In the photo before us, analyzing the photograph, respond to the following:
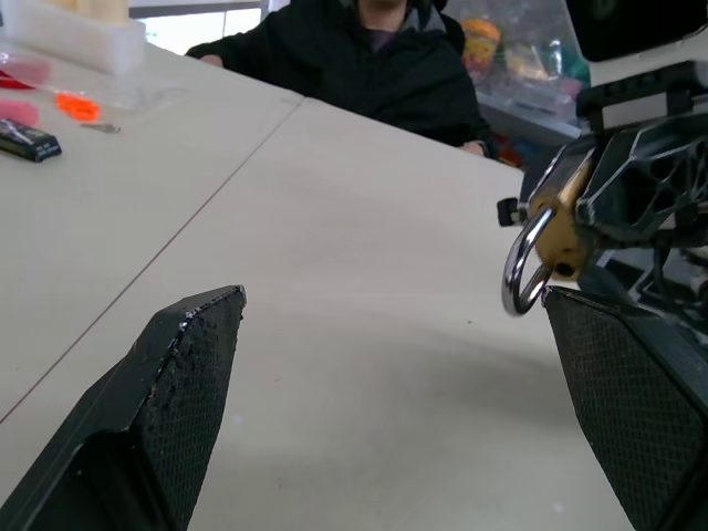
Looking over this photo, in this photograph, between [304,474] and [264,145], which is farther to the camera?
[264,145]

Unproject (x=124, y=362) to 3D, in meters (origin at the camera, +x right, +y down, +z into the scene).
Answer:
(-0.035, 0.014, 0.066)

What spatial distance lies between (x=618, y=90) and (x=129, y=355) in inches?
6.25

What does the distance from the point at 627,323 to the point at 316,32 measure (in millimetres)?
1007

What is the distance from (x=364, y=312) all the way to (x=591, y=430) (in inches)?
9.12

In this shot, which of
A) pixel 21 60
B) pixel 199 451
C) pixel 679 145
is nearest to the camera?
pixel 199 451

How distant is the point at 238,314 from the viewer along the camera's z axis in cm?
9.9

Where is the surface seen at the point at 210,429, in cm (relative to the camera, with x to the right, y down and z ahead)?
(-2.6, 3.0, 7.9)

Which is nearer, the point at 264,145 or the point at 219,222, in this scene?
the point at 219,222

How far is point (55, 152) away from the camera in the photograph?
343 mm

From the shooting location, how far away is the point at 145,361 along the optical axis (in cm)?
6.6

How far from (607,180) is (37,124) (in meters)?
0.447

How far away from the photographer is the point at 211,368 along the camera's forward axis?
0.081 m

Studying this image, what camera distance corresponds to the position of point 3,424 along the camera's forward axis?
0.606ft

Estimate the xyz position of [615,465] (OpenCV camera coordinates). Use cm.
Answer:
(4.5, 3.4, 7.4)

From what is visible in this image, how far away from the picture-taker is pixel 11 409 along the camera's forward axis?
19.0 cm

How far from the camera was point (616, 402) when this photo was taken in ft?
0.241

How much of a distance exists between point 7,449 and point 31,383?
3.2 centimetres

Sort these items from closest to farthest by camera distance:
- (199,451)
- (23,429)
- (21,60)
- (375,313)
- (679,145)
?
(199,451)
(679,145)
(23,429)
(375,313)
(21,60)

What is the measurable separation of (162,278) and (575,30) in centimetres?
25.6

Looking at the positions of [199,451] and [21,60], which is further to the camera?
[21,60]

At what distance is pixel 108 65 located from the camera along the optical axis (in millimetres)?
507

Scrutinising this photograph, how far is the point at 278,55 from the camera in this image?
0.931 metres
